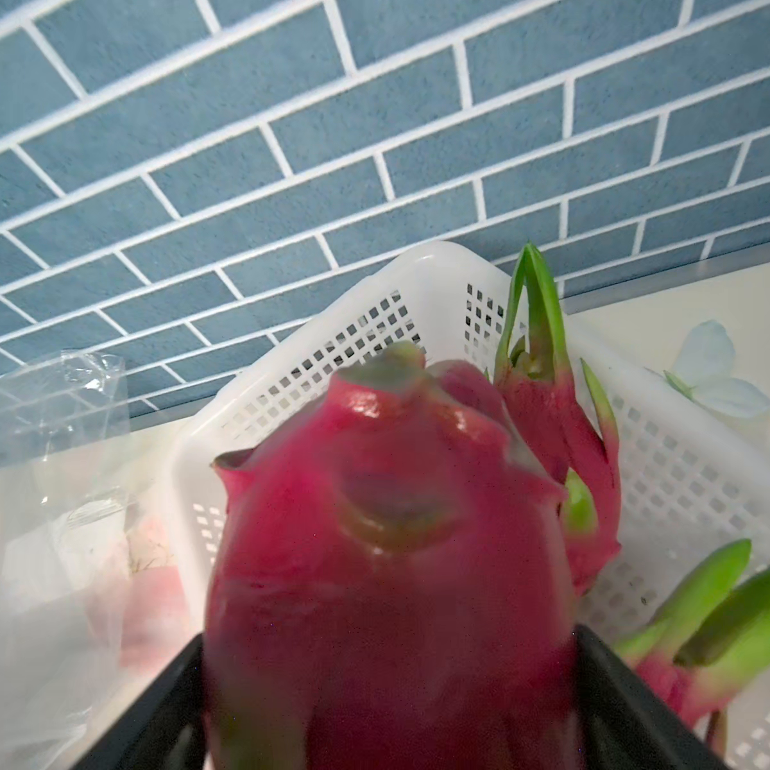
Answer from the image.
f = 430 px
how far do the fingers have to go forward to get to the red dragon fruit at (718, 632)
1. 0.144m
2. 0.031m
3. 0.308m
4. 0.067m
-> 4
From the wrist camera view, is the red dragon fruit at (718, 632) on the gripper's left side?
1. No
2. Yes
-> 1
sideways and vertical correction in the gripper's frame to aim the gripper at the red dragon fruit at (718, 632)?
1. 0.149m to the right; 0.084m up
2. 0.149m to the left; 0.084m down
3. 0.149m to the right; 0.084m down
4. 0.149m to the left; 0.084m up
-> 3
